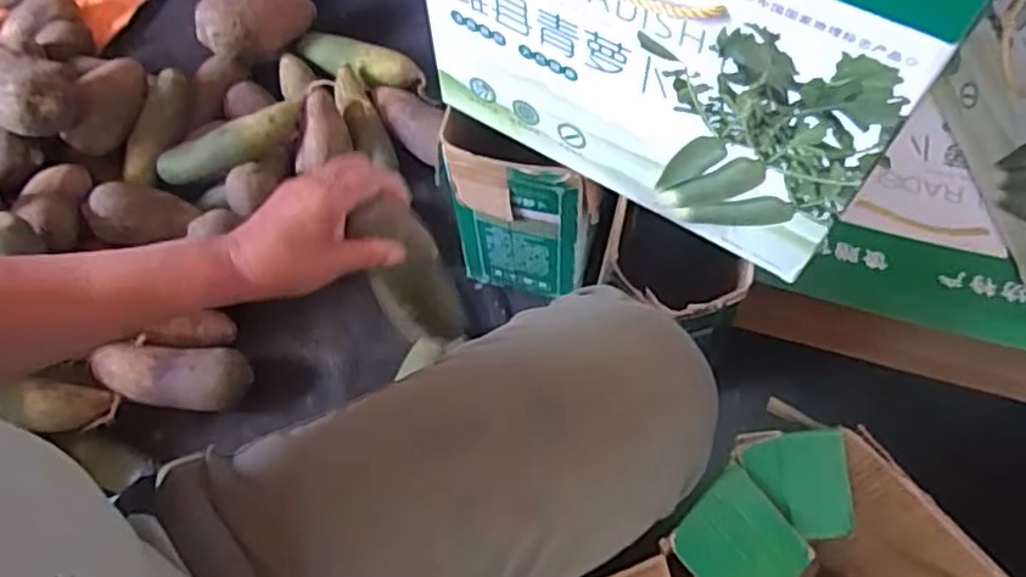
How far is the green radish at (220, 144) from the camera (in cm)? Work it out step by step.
Edges: (159, 179), (302, 114)
Physical size ≈ 19.5 cm
Size in the image = √((302 − 159)² + (179 − 114)²) = 157 px
Focal length ≈ 730 px
Distance = focal length × physical size / size in the image = 730 × 19.5 / 157 = 90.7 cm
